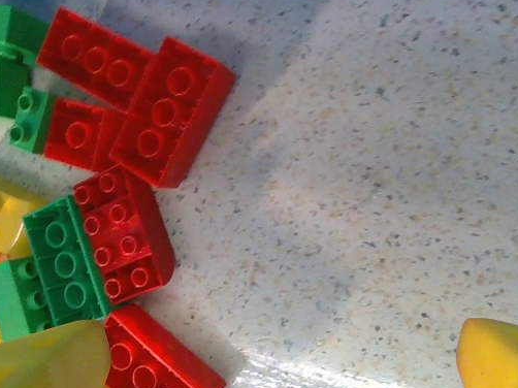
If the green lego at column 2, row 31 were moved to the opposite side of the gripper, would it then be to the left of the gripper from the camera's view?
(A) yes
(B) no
B
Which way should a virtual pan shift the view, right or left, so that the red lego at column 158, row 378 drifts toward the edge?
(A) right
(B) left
A
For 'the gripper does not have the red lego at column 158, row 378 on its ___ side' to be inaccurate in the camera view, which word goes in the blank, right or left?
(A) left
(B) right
A
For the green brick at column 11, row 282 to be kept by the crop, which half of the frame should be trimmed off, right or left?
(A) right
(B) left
A
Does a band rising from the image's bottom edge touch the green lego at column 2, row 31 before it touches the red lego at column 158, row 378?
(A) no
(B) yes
A
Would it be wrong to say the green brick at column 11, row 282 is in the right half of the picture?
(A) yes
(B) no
A
